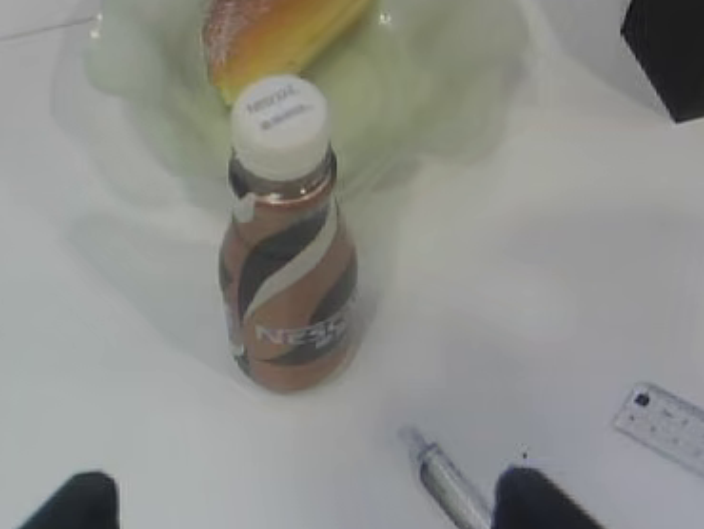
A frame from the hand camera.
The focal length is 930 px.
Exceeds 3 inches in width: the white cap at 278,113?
No.
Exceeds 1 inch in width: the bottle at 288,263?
Yes.
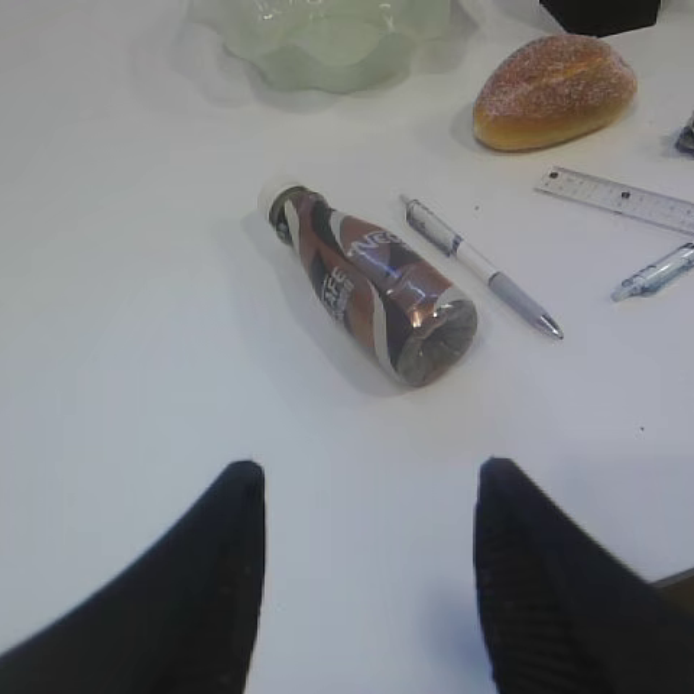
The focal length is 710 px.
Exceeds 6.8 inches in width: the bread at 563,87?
No.
